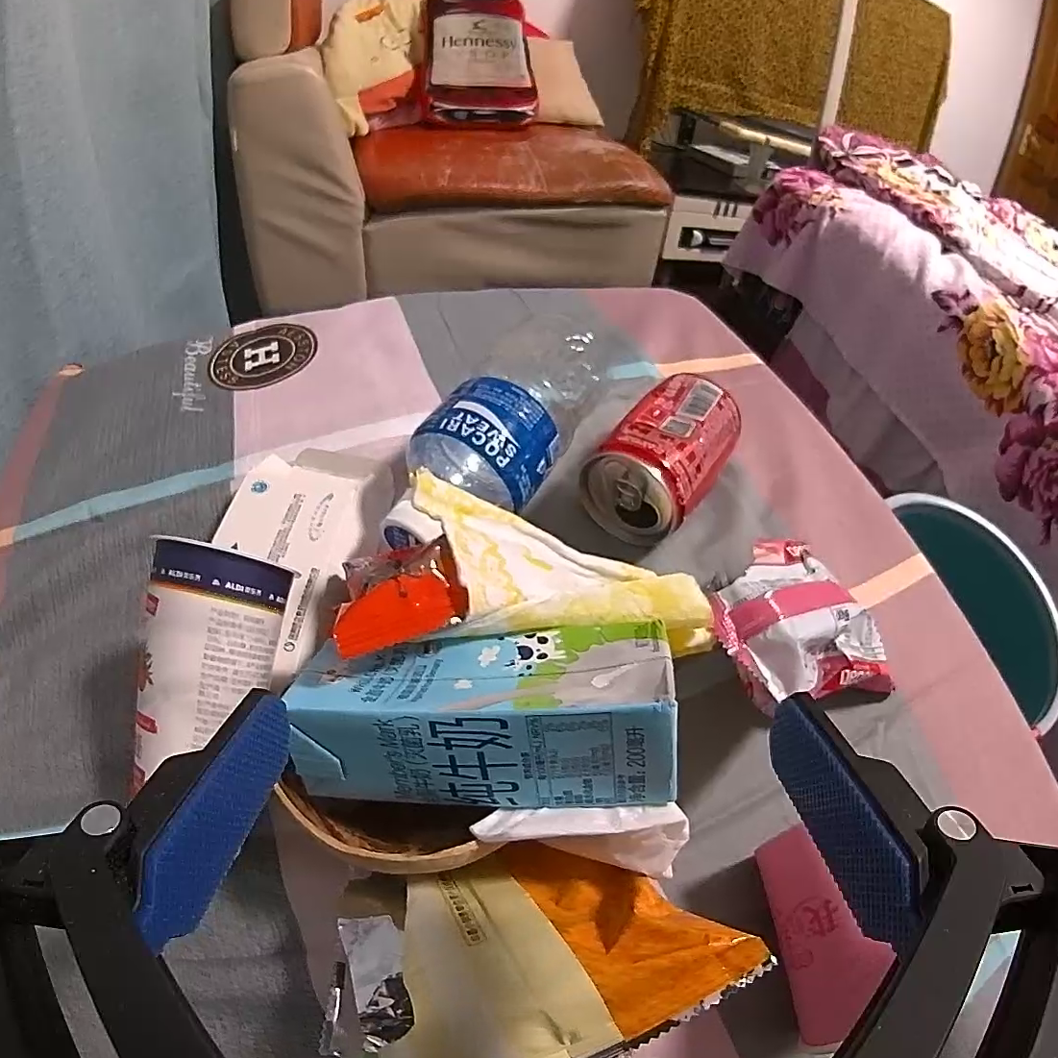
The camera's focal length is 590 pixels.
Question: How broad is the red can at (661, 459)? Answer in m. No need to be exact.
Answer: I'd estimate 0.06 m.

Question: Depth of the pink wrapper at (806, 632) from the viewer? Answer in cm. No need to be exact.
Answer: Maybe 21 cm.

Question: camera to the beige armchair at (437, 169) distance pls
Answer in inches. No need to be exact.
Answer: The depth is 38 in.

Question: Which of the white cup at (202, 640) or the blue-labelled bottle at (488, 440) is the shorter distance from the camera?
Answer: The white cup.

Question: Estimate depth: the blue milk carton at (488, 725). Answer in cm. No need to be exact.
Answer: About 15 cm.

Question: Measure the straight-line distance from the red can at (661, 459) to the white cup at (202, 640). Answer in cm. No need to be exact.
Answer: The distance is about 20 cm.

